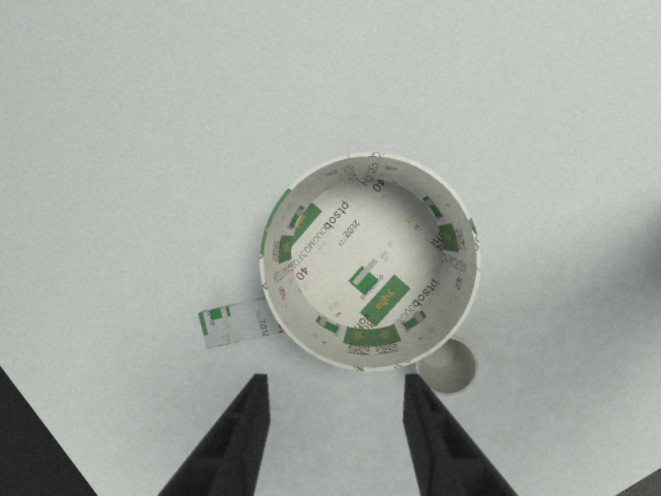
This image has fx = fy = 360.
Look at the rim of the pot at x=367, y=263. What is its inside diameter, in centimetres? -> 17.9 centimeters
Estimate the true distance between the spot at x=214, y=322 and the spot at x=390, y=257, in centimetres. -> 21.2 centimeters
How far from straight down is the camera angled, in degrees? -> 6°
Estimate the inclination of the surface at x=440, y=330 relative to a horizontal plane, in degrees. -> 88°
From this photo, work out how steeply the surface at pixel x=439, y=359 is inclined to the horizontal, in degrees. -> 0°
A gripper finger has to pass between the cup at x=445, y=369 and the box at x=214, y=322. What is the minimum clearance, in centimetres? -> 14.4 centimeters
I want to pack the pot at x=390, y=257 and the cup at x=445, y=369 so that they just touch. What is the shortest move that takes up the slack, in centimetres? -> 1.2 centimeters
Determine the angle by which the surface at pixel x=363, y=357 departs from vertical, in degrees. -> 2°
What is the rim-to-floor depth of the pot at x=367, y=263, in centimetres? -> 10.1 centimeters
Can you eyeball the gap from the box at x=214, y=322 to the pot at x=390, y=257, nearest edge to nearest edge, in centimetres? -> 2.2 centimeters
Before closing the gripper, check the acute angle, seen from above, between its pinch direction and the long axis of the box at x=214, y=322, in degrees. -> 13°
